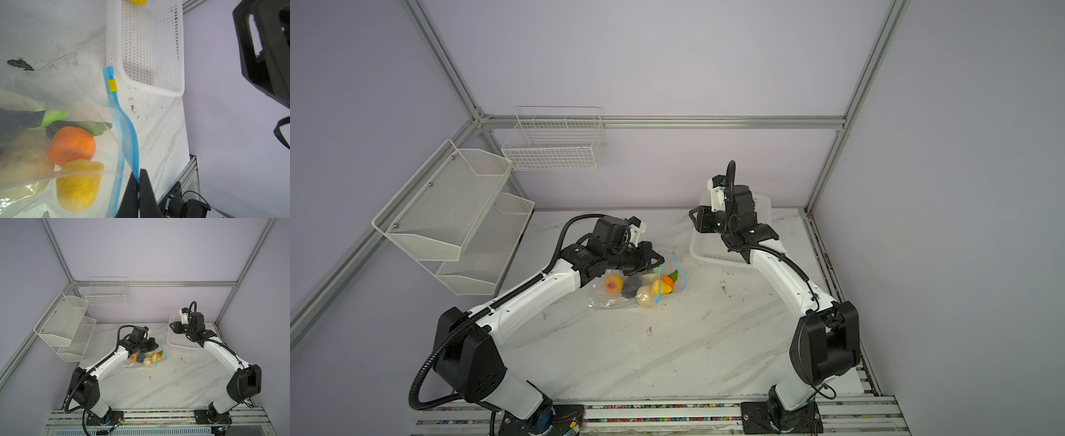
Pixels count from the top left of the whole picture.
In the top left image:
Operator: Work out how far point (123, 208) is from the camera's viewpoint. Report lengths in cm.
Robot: Estimated at 6.1 centimetres.
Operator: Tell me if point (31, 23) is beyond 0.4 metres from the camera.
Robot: No
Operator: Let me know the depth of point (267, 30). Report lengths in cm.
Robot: Somewhere near 9.5 centimetres.
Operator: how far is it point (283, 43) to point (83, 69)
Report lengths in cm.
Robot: About 29.4 centimetres apart.
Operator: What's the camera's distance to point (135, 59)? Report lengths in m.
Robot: 0.381 metres or so.
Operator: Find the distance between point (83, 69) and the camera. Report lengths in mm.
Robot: Roughly 263 millimetres.
